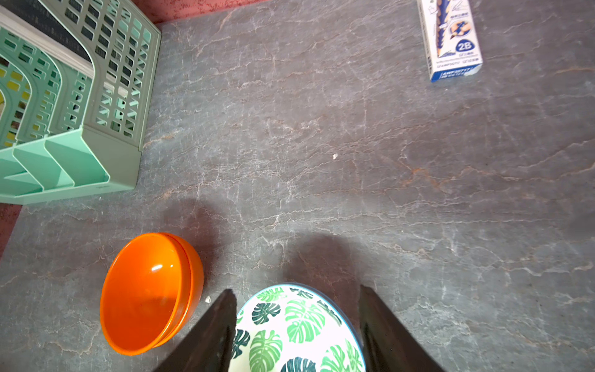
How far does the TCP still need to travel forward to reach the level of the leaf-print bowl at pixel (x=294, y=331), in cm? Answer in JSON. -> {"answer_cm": 6.6}
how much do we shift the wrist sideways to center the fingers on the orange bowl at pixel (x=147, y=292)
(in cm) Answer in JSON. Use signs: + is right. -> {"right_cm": -18.8}
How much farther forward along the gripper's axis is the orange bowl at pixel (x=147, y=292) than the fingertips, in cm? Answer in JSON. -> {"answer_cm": 11.5}
